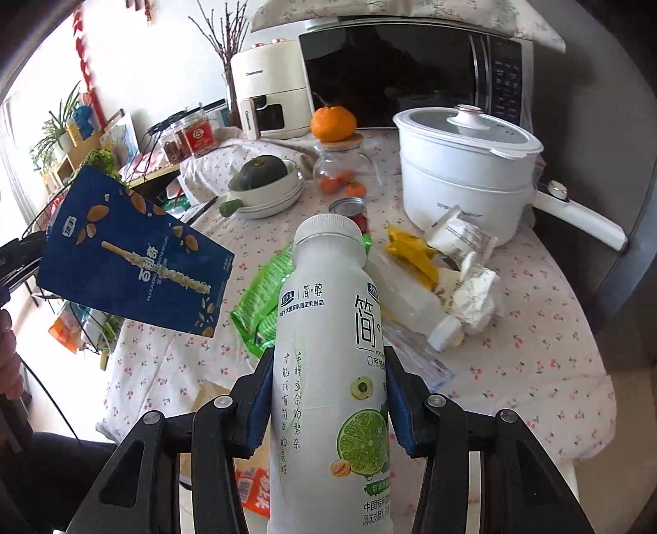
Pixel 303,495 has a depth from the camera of 6.5 cm.
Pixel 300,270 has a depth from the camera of 11.6 cm.
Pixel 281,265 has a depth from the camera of 31.4 cm.
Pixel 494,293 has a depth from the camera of 22.0 cm.
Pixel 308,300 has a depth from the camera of 10.4 cm.
